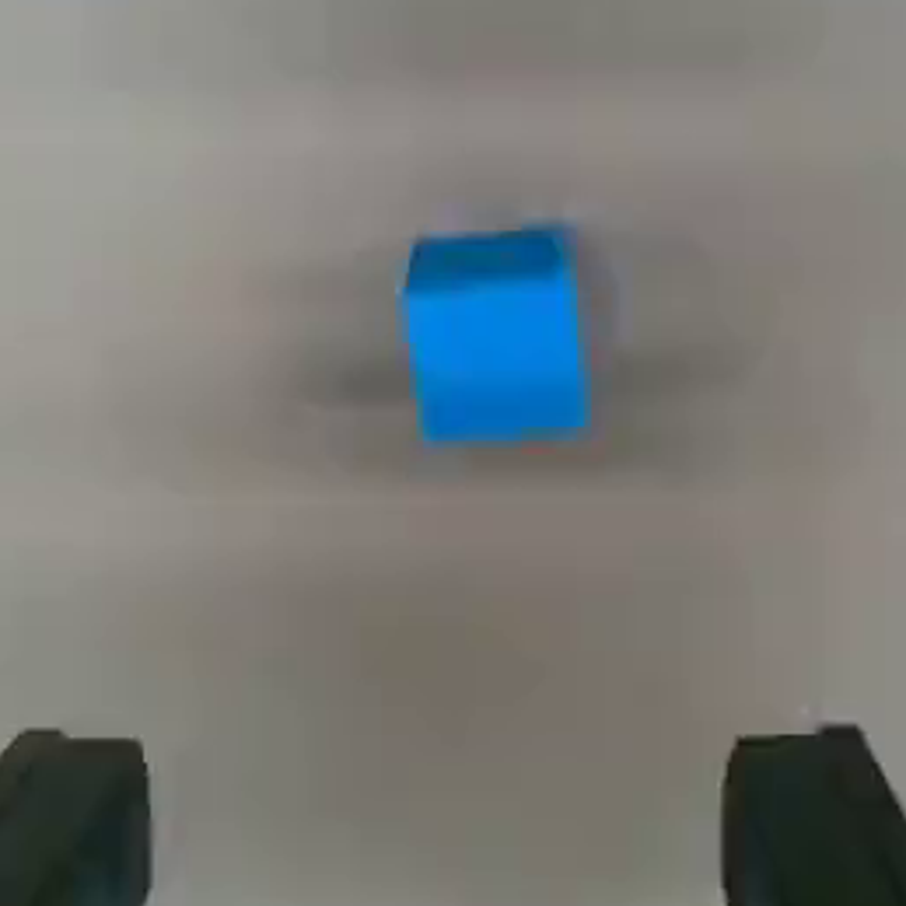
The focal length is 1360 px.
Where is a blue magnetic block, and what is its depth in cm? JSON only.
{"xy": [494, 306], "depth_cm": 28.2}
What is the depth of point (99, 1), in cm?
29.2
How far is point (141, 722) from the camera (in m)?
0.362
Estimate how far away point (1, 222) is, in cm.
31.0
